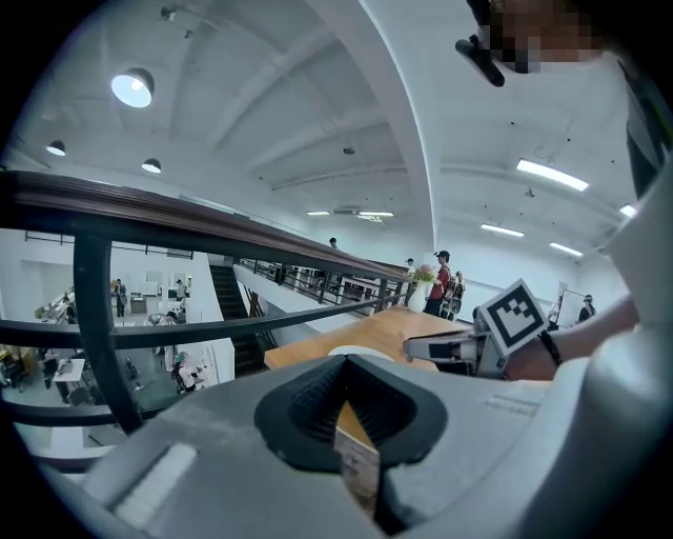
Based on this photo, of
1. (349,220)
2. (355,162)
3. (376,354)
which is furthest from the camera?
(349,220)

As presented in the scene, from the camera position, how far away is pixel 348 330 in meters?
0.456

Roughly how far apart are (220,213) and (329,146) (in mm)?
3903

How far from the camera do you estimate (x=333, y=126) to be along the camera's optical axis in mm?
2422

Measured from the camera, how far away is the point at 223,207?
4.404 metres

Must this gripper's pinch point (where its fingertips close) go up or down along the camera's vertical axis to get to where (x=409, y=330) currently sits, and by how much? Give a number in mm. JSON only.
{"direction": "down", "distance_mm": 173}

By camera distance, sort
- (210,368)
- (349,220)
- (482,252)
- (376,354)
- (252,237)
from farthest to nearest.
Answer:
(349,220)
(482,252)
(210,368)
(376,354)
(252,237)

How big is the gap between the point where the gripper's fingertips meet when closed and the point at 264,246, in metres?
0.276

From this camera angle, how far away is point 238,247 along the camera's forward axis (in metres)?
0.267

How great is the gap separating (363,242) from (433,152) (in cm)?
397.3

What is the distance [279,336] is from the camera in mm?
3735

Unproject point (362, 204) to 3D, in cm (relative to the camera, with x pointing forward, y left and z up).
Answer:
(532.6, -79.1, 238.6)

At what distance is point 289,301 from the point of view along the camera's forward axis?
3.440 metres

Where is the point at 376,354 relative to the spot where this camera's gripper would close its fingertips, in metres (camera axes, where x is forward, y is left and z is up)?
(0.210, -0.073, -0.126)

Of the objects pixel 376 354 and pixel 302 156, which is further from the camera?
pixel 302 156

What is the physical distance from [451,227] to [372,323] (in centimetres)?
569.0

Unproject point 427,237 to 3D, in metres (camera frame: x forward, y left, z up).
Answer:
(3.618, -2.180, 0.870)

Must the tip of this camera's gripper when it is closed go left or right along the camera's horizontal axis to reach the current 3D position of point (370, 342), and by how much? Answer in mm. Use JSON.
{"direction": "right", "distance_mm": 75}

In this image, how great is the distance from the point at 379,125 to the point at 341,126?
72.1cm

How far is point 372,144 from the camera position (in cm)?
267.9

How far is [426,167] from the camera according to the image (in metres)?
1.351

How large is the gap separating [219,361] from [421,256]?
5.984m

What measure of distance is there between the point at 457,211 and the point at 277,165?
18.383ft

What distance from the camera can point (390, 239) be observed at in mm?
5408

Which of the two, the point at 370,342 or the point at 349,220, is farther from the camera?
the point at 349,220

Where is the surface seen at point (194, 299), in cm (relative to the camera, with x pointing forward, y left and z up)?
(284.5, 332.1, -62.1)

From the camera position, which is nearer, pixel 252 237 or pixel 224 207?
pixel 252 237
